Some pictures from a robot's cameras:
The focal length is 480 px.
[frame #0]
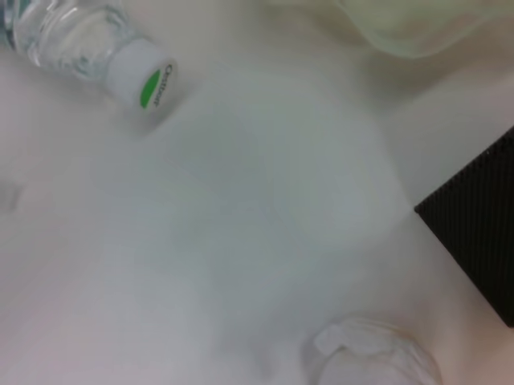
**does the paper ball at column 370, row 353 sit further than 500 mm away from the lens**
No.

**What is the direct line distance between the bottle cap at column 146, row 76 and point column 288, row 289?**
Roughly 119 mm.

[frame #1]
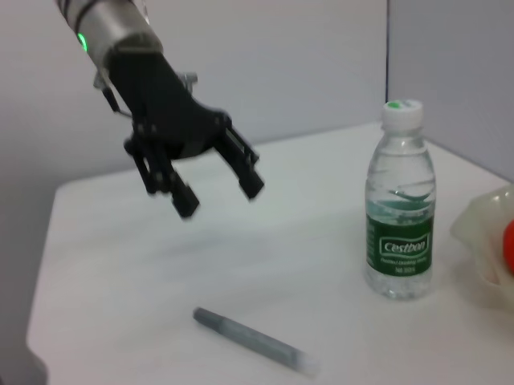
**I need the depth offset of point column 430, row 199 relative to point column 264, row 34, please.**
Looks like -384 mm.

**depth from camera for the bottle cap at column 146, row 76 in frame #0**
About 220 mm.

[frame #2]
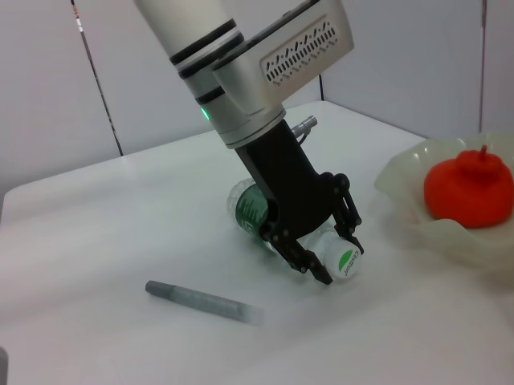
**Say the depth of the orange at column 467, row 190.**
480 mm or so.

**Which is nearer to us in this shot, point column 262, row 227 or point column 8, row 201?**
Point column 262, row 227, I think.

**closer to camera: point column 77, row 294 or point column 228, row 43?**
Point column 228, row 43 is closest.

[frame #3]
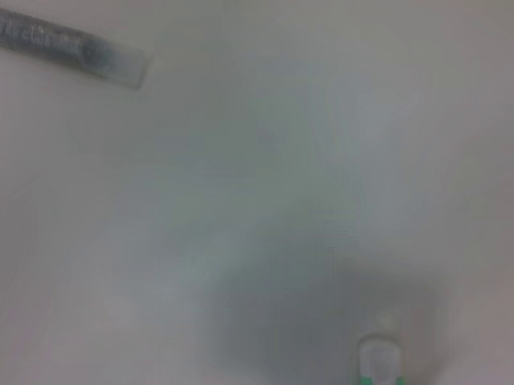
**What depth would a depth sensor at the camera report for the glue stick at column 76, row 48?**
Maybe 198 mm.

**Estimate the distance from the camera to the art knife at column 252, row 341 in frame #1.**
416 mm from the camera.

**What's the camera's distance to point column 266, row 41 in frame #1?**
Close to 807 mm.

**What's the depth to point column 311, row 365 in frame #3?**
About 190 mm.

